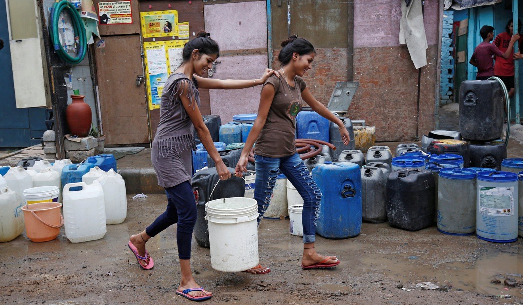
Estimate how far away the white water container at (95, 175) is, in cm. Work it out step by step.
Edges: (82, 182), (100, 169)
Physical span ≈ 27.5 cm
Span in the image = √((100 − 82)² + (182 − 169)²) = 22 px
Focal length ≈ 470 px
Depth = focal length × physical span ÷ span in the image = 470 × 27.5 ÷ 22 = 587.5 cm
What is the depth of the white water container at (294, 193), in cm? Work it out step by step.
Edges: (287, 178), (288, 207)
Physical span ≈ 33.2 cm
Span in the image = √((288 − 287)² + (207 − 178)²) = 29 px
Depth = focal length × physical span ÷ span in the image = 470 × 33.2 ÷ 29 = 538.1 cm
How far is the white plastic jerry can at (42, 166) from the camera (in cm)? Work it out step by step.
Edges: (33, 169), (48, 161)
Physical span ≈ 23.7 cm
Span in the image = √((48 − 33)² + (169 − 161)²) = 17 px
Depth = focal length × physical span ÷ span in the image = 470 × 23.7 ÷ 17 = 655.2 cm
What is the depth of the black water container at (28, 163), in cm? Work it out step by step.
Edges: (17, 166), (38, 156)
Physical span ≈ 33.7 cm
Span in the image = √((38 − 17)² + (166 − 156)²) = 23 px
Depth = focal length × physical span ÷ span in the image = 470 × 33.7 ÷ 23 = 688.7 cm
